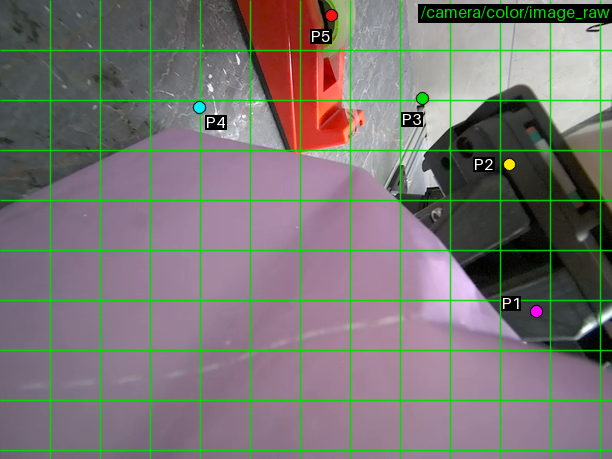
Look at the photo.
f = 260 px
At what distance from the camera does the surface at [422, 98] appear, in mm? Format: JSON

{"answer_mm": 622}

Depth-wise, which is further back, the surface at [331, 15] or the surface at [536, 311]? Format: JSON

{"answer": "surface at [331, 15]"}

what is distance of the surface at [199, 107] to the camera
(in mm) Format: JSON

{"answer_mm": 188}

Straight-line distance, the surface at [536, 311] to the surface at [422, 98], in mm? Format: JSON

{"answer_mm": 674}

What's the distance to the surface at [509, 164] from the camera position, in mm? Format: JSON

{"answer_mm": 84}

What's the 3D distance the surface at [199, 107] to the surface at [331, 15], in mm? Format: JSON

{"answer_mm": 115}

